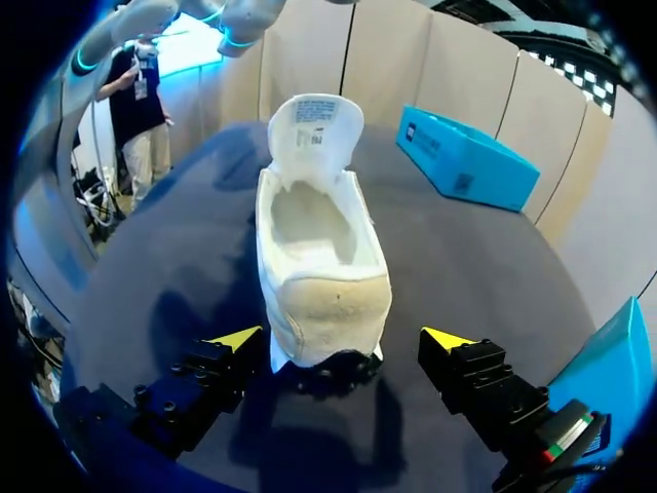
(1) Where along the depth axis is the tongue at 313,128, counting from the camera in inches? Tell me briefly.
Solution: The camera is separated from the tongue at 313,128 by 6.2 inches.
(2) From the camera, how far is the surface at 310,329 in inches? Tell me briefly.
Solution: The surface at 310,329 sits 3.8 inches from the camera.
(3) Tell me the distance between the surface at 310,329 and the surface at 306,130. (Unit: inches) Tell me briefly.
Solution: The distance of the surface at 310,329 from the surface at 306,130 is about 6.0 inches.
(4) Let me know the depth of the surface at 457,96. (Unit: inches) Tell me briefly.
Solution: In this image, the depth of the surface at 457,96 is roughly 50.2 inches.
(5) Relative to the surface at 306,130, how far back does the surface at 382,348 sit in inches? Tell me briefly.
Solution: The difference in camera distance, the surface at 382,348 minus the surface at 306,130, is 1.0 inches.
(6) Could you work out the distance between the surface at 382,348 and the tongue at 313,128 in inches? Tell me briefly.
Solution: Between the surface at 382,348 and the tongue at 313,128, the distance is 8.0 inches.
